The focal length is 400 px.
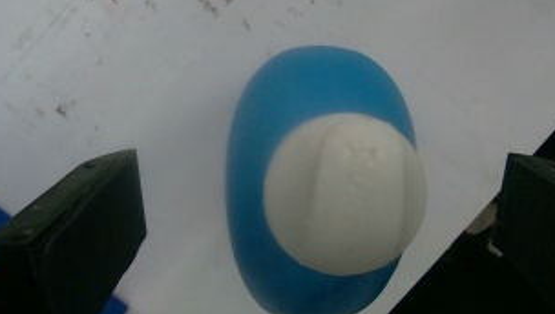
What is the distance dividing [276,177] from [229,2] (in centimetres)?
20.6

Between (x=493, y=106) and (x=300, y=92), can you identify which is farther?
(x=493, y=106)

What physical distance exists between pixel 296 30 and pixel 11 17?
182 mm

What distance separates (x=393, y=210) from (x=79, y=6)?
254 mm

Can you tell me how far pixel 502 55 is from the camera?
268 mm

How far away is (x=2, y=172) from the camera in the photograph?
25.7 cm

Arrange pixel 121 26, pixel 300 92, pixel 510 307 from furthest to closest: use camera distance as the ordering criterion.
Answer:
pixel 510 307
pixel 121 26
pixel 300 92

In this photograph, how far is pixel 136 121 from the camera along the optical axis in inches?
10.15

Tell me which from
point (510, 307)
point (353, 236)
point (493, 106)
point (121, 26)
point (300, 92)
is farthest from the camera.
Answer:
point (510, 307)

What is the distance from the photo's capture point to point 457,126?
10.68 inches

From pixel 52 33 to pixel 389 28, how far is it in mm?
220

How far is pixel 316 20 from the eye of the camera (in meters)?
0.257

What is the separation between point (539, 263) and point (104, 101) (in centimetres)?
24.7

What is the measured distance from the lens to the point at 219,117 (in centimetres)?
26.1

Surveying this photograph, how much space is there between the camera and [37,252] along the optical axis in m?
0.061

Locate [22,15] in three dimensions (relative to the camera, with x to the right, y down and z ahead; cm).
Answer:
(-16.2, -9.0, 24.7)

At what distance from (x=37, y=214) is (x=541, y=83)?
30.8 cm

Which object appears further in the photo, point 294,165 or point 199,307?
point 199,307

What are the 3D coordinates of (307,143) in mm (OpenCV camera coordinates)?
(6, -3, 74)

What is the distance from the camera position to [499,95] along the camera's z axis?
0.888 feet

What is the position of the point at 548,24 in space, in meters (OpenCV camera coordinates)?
(0.186, -0.091, 0.266)

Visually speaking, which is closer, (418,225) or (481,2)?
(418,225)

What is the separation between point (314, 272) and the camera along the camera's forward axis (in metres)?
0.093
